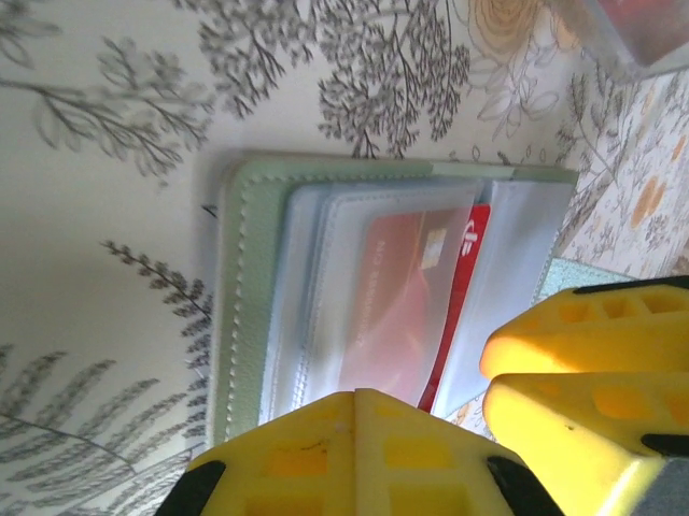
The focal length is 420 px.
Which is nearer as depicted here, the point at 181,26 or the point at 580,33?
the point at 181,26

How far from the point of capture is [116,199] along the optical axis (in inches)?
2.45

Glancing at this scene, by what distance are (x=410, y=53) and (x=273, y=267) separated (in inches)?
2.18

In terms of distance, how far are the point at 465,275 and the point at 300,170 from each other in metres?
0.070

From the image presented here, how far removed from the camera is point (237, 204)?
7.6cm

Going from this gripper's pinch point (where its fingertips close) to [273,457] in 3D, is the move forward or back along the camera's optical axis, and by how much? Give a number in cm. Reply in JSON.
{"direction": "back", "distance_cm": 2.4}

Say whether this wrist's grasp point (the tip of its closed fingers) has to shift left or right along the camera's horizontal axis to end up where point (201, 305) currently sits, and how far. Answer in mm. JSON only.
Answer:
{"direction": "left", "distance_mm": 30}

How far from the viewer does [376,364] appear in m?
0.113

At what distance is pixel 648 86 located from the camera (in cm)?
20.9

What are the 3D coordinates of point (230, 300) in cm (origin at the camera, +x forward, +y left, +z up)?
(8.3, 2.3, -0.8)

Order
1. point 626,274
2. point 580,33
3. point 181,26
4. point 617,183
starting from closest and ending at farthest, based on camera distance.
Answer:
1. point 181,26
2. point 580,33
3. point 617,183
4. point 626,274

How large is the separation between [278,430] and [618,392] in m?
0.078

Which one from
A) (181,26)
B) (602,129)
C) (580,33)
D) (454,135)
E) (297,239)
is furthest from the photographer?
(602,129)

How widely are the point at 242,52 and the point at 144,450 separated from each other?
0.253 ft

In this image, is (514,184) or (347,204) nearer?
(347,204)

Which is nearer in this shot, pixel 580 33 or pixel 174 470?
pixel 174 470

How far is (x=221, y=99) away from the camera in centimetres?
6.7

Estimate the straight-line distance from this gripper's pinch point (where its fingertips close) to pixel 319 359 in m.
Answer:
0.014

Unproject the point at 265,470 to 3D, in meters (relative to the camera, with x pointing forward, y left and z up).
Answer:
(0.064, 0.013, -0.033)

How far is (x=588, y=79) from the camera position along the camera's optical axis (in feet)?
0.519

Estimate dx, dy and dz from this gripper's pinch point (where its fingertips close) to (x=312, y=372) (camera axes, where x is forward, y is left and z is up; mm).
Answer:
(5, 10, 8)

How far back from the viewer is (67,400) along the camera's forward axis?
6.8cm

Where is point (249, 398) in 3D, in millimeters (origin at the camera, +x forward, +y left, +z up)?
(95, 22, -32)

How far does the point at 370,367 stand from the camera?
0.112m

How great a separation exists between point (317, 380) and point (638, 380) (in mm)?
75

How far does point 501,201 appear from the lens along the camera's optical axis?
130mm

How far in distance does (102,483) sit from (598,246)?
0.274 meters
